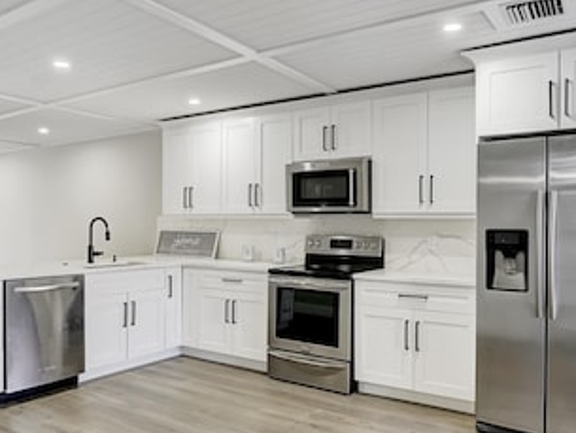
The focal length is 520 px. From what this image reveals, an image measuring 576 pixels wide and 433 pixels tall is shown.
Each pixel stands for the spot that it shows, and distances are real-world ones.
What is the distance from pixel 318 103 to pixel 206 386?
2.57 meters

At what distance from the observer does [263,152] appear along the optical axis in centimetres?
497

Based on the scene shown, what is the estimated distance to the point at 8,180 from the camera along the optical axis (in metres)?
8.34

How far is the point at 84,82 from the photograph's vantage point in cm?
427

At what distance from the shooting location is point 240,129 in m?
5.12

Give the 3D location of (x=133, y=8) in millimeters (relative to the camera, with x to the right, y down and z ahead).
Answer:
(-827, -1110, 2833)

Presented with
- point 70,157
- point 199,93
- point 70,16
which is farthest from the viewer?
point 70,157

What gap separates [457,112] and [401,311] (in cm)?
155

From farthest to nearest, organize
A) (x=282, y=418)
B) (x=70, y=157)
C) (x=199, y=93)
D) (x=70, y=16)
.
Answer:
1. (x=70, y=157)
2. (x=199, y=93)
3. (x=282, y=418)
4. (x=70, y=16)

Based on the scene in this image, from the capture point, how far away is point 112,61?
12.2 ft

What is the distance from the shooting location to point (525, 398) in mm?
3146

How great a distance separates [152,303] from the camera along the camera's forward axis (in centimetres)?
484

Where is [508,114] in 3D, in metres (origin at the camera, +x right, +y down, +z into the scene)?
(1.40, -0.64, 3.30)

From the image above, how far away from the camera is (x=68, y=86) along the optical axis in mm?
4381

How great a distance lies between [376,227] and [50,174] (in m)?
5.29

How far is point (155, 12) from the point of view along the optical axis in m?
2.87

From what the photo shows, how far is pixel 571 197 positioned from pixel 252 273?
2.60 metres

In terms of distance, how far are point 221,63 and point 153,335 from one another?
2557mm

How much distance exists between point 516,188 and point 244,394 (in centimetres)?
245

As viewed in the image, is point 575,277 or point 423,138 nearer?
point 575,277

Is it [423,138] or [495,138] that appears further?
[423,138]

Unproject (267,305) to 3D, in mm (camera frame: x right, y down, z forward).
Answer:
(-177, 773, 4545)

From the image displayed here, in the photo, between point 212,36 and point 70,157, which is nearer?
point 212,36
